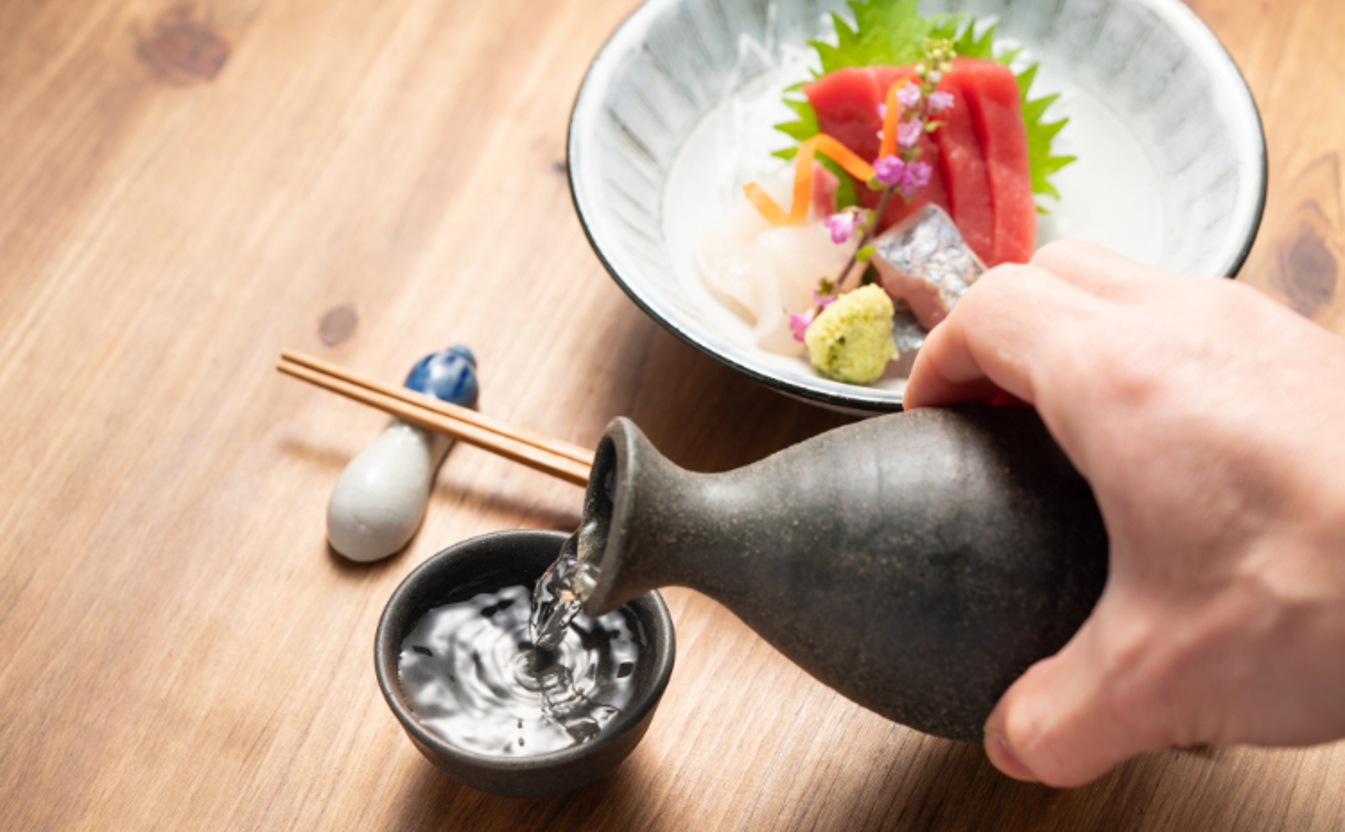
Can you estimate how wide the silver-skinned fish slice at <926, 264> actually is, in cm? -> 2.9 cm
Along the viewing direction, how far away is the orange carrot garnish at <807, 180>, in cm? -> 38.7 cm
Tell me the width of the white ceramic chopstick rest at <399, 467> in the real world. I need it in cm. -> 1.9 cm
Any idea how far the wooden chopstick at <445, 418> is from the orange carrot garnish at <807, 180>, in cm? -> 12.7 cm
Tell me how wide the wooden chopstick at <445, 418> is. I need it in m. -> 0.008 m
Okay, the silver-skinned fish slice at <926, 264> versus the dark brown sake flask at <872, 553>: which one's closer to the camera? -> the dark brown sake flask
